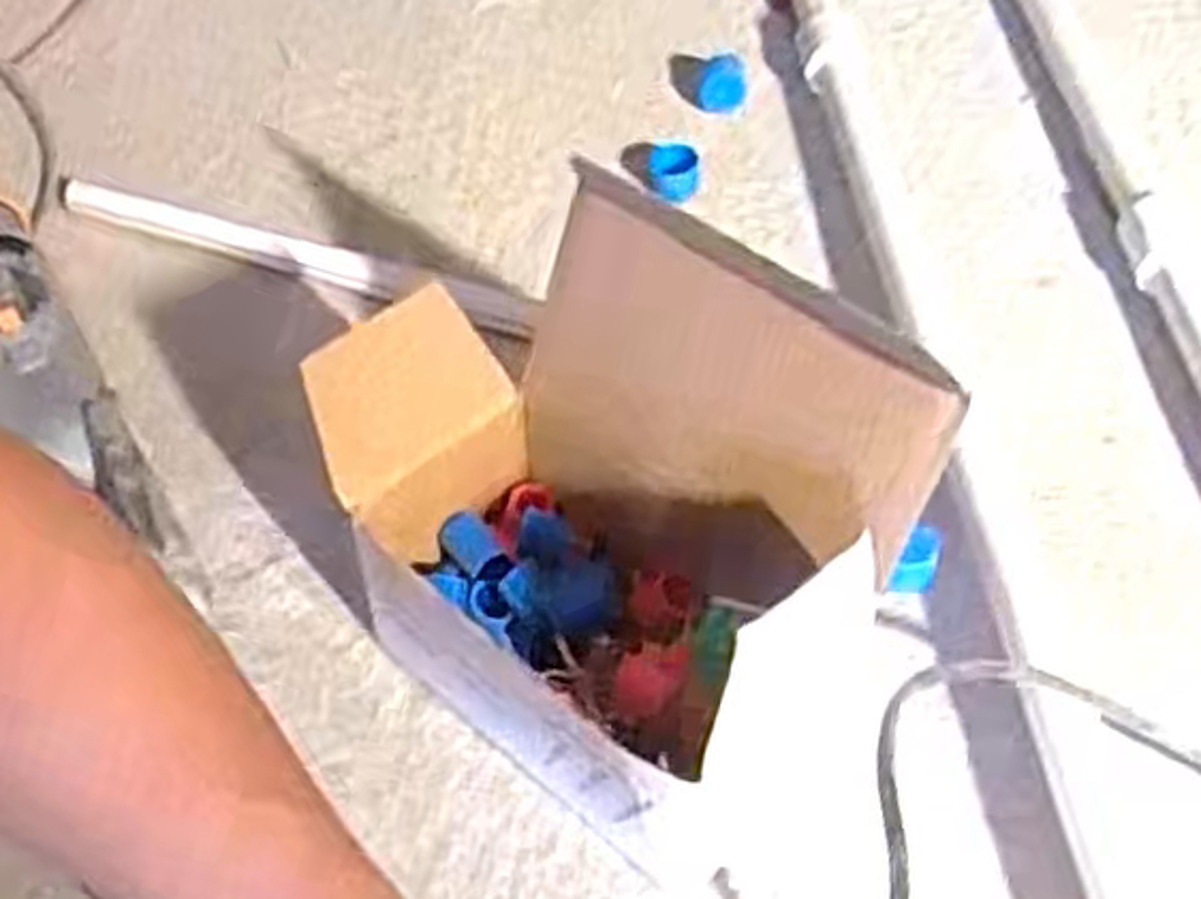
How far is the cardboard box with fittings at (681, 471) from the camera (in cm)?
52.7
